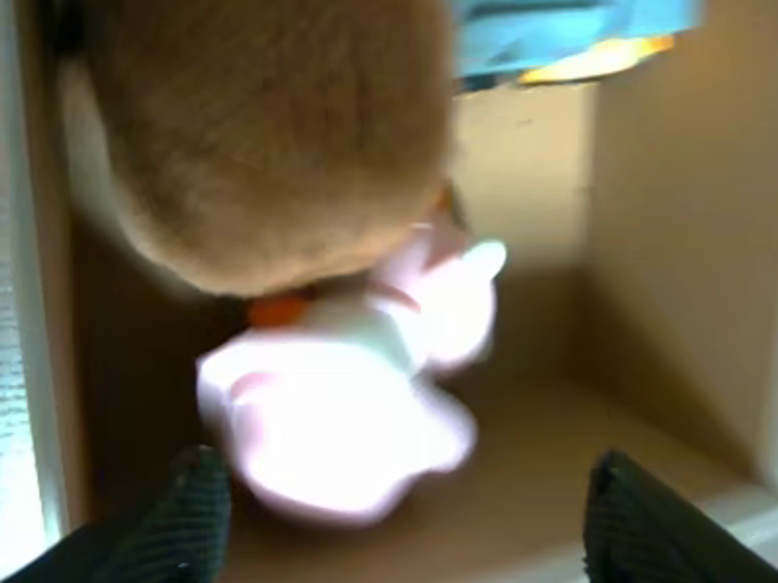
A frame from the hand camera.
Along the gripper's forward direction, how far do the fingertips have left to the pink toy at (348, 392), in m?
0.05 metres

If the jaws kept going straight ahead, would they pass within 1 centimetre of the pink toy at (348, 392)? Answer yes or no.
no

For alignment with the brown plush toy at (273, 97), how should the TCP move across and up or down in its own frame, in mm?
left by 21 millimetres, up by 46 millimetres

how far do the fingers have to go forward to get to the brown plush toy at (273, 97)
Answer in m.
0.05 metres

